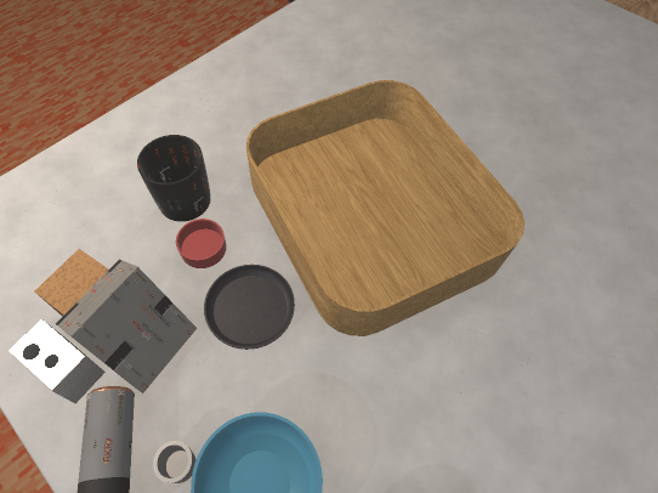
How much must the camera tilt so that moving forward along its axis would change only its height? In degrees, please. roughly 30 deg
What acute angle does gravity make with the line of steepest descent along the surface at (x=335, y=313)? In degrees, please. roughly 0 deg
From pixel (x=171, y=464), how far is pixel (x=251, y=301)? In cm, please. roughly 22.0 centimetres
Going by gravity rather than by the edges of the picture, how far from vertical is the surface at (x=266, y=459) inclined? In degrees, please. roughly 90 deg
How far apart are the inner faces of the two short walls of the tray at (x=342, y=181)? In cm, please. roughly 33.8 centimetres
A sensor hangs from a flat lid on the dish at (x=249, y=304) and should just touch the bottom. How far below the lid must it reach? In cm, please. roughly 1.4 centimetres
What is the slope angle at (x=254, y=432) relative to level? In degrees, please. roughly 39 deg
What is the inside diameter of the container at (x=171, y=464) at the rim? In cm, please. roughly 3.4 centimetres
